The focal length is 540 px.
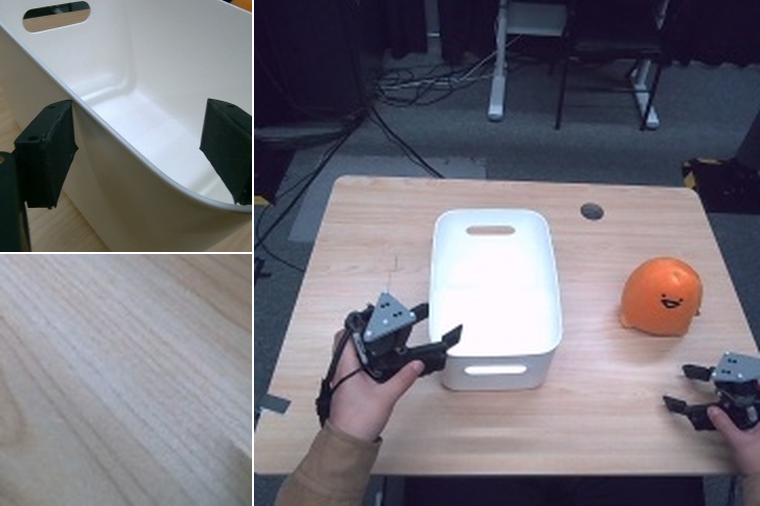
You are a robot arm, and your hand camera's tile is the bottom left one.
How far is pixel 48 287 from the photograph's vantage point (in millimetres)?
129

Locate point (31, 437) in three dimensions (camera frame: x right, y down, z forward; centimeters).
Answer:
(-1.9, 1.2, 10.9)

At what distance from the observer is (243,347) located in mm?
126

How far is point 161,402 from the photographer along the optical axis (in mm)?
116

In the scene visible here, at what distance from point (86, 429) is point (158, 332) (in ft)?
0.10

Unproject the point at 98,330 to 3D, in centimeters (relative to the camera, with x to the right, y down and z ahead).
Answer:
(-0.7, -1.1, 12.4)

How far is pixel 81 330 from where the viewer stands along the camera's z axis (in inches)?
4.85

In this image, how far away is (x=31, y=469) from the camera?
105mm

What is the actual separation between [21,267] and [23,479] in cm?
5.4

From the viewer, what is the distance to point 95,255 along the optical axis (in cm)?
13.5

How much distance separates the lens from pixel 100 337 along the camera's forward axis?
123mm

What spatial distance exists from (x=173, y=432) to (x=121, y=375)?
17 millimetres

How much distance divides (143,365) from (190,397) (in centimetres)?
1.2

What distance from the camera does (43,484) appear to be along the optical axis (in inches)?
4.09

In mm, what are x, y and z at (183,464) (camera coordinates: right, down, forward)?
(11, 17, 110)

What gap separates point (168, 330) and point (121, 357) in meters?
0.01

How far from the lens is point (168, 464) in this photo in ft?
0.36
